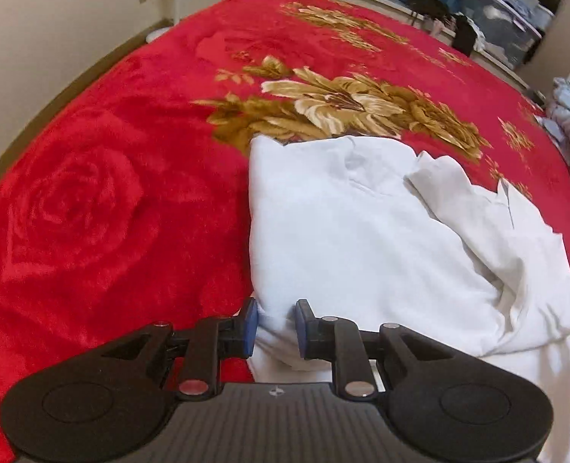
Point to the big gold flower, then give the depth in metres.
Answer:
[346, 105], 0.361 metres

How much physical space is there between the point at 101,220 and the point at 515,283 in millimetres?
357

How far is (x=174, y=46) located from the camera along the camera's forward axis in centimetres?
38.9

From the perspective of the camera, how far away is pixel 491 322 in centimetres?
17.9

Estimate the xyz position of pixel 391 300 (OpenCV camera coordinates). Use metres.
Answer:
(0.071, 0.045, 0.175)

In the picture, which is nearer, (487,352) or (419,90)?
(487,352)

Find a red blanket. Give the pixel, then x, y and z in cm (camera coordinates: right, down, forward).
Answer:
(96, 196), at (-15.8, -3.1, 19.8)

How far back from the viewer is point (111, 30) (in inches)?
40.05

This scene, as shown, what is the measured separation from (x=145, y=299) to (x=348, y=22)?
3.034 feet

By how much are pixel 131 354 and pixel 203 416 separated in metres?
0.039

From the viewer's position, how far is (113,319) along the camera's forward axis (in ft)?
0.502

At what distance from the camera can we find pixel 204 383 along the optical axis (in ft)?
0.198

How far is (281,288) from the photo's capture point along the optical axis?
0.159m

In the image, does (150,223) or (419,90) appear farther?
(419,90)

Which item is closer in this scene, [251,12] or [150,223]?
[150,223]

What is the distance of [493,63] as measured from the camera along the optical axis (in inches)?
51.91

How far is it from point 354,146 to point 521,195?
0.330 metres

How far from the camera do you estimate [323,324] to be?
0.337ft

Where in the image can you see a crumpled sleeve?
(472, 212)

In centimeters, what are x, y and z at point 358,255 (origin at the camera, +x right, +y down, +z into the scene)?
(4.9, 1.6, 18.5)
